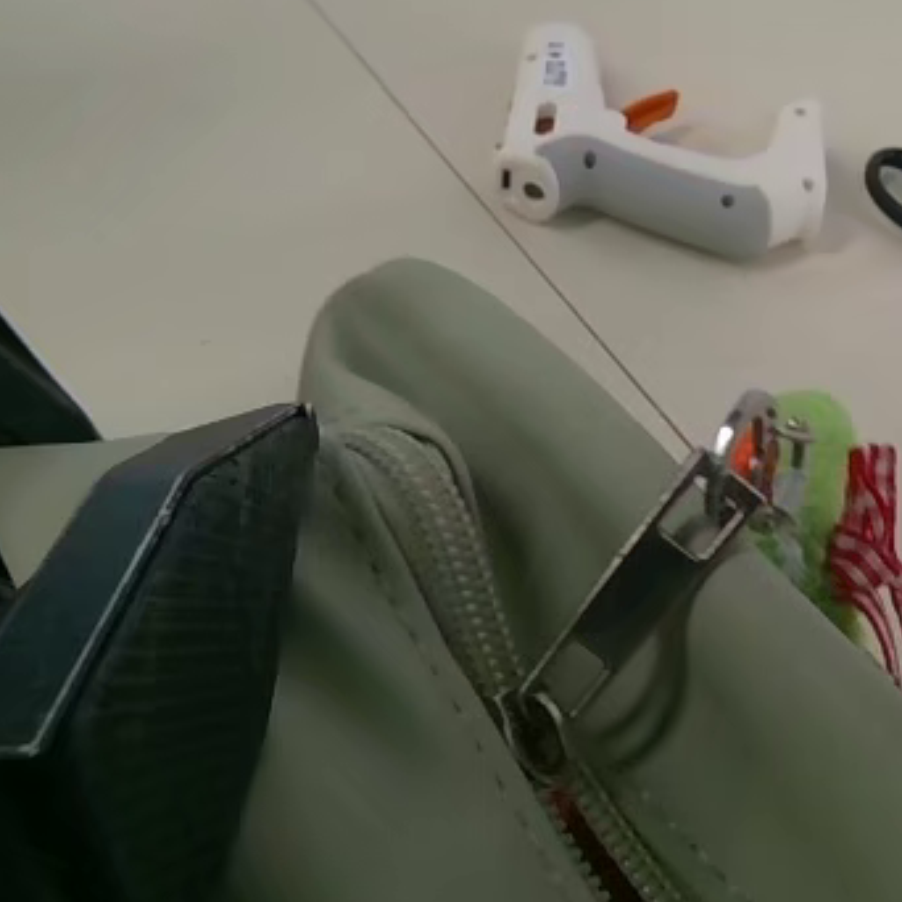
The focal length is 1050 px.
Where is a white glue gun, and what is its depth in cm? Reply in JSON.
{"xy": [573, 154], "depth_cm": 39.4}
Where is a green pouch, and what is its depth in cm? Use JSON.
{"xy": [816, 847], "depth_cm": 9.1}
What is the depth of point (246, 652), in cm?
8.1
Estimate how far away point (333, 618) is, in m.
0.103
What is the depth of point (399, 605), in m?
0.105
